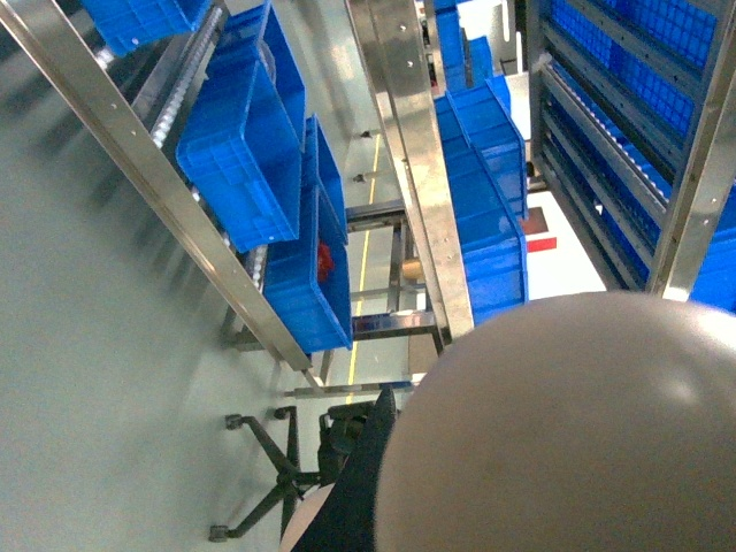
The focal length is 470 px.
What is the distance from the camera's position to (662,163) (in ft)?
3.657

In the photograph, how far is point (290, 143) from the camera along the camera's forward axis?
1386mm

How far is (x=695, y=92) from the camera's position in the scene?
94.5 centimetres

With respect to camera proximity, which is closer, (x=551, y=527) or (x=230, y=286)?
(x=551, y=527)

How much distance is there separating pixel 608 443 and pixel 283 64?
5.732 feet

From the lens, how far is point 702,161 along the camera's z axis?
0.899 meters

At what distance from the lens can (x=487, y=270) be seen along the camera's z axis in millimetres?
1266

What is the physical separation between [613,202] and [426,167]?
841 millimetres

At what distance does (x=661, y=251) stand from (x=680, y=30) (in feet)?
1.625

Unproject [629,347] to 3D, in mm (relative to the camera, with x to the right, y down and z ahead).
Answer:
(38, 10, 70)

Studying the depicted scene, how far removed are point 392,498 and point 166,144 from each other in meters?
1.410

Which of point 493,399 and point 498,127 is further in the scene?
point 498,127

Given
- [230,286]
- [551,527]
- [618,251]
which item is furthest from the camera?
[618,251]

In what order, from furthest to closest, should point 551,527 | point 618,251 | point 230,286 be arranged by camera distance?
1. point 618,251
2. point 230,286
3. point 551,527

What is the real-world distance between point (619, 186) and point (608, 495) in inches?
63.50

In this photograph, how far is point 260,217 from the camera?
3.686ft

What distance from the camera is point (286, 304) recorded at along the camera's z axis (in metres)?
1.503

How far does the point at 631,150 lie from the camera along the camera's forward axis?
1356 mm

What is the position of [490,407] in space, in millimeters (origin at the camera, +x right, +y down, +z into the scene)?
(17, 19, 71)

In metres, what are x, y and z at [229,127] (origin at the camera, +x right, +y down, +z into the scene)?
(-0.315, -0.333, 0.960)

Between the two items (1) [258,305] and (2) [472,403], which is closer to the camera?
(2) [472,403]

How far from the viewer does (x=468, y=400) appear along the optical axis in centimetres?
7.4
